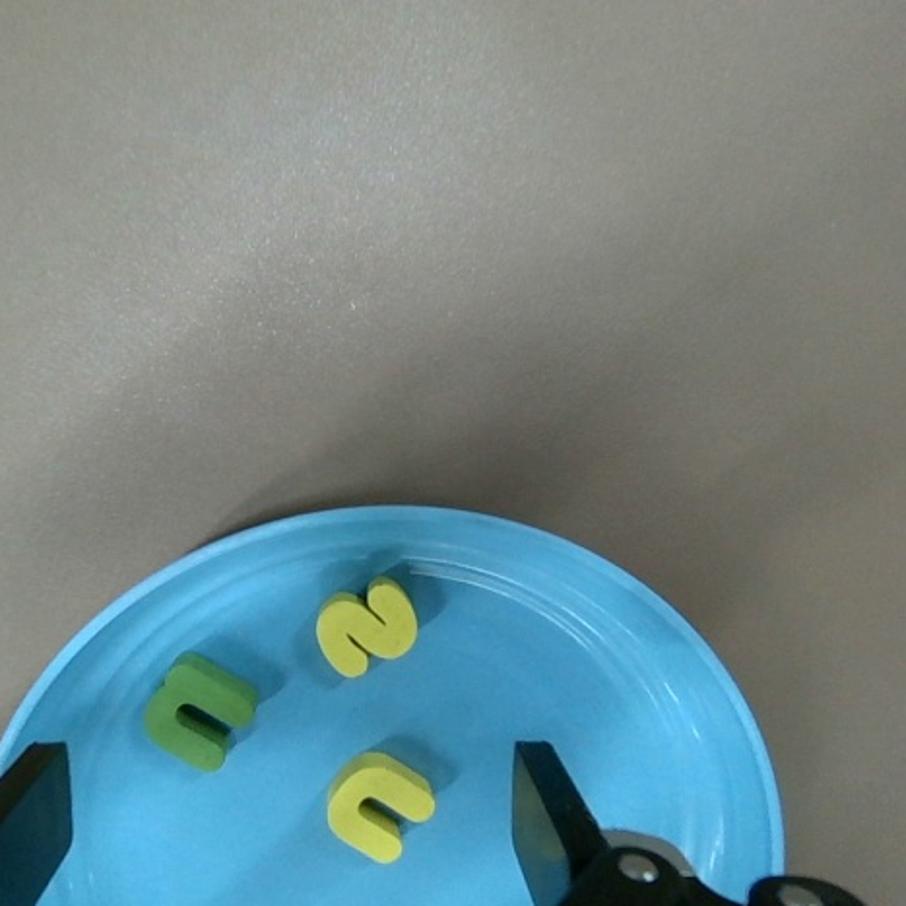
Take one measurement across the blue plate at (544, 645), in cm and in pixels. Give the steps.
Actual size ≈ 17.2 cm
Opposite edges: (14, 718), (751, 718)
Size in the image = 751 − 14 = 737 px
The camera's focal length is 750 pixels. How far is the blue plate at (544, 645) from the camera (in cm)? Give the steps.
Depth = focal length × actual size ÷ size in the image = 750 × 17.2 ÷ 737 = 17.5 cm
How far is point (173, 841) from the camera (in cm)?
19.9
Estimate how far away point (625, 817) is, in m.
0.199
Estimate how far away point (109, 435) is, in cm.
18.7
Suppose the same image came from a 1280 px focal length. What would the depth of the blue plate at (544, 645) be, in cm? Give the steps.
Depth = focal length × actual size ÷ size in the image = 1280 × 17.2 ÷ 737 = 29.9 cm
